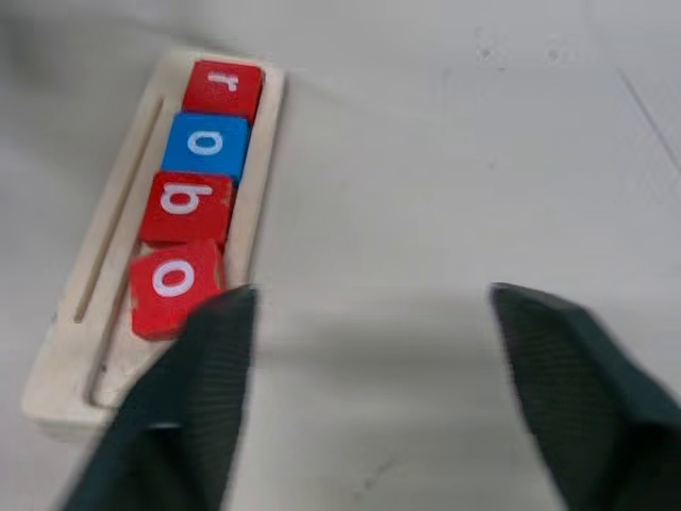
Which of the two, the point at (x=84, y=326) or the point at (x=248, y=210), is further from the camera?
the point at (x=248, y=210)
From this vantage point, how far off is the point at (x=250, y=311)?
3.9 inches
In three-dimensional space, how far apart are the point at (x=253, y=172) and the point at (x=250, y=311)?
3.7 inches
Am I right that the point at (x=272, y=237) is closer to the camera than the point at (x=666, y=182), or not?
yes
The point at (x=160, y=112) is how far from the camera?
7.4 inches
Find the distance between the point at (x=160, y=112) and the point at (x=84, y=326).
3.9 inches
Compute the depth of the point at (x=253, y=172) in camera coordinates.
7.0 inches
